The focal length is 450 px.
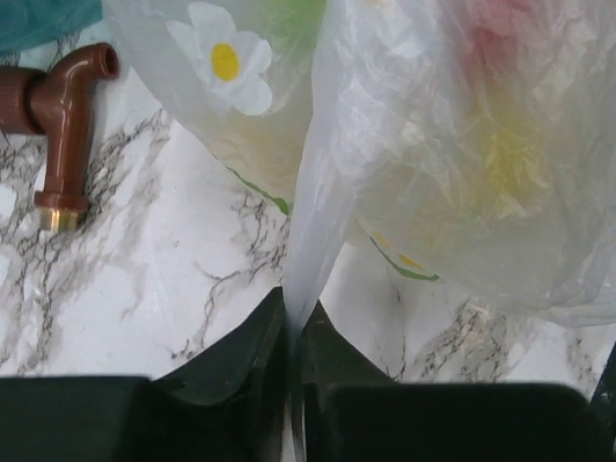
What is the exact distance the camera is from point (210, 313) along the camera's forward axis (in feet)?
0.855

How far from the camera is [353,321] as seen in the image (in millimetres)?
249

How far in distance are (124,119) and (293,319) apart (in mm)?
201

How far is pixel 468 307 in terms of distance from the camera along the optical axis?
0.240 m

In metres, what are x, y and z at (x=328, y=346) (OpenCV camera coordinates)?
(0.004, 0.024, 0.094)

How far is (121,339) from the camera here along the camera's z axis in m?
0.268

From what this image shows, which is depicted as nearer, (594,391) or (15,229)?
(594,391)

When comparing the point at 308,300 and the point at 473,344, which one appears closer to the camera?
the point at 308,300

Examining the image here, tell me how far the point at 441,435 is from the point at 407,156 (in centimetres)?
10.5

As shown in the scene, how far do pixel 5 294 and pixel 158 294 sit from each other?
0.335ft

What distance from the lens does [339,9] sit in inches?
4.75

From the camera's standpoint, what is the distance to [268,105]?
0.521 feet

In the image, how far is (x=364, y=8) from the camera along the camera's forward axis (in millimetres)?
120

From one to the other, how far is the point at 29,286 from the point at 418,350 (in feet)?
0.776

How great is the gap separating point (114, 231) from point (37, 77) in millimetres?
93

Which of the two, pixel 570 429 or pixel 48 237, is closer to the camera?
pixel 570 429

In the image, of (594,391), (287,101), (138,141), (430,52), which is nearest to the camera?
(430,52)

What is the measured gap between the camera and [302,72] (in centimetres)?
15.4

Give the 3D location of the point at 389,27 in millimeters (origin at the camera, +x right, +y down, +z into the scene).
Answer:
(21, -53, 120)

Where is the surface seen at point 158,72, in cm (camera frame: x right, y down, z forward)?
(-5.5, -5.8, 16.7)

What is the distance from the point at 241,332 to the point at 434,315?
0.534 feet

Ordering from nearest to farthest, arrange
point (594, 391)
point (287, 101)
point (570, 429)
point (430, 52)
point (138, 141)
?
point (570, 429) → point (430, 52) → point (287, 101) → point (594, 391) → point (138, 141)

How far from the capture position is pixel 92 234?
27.2 centimetres
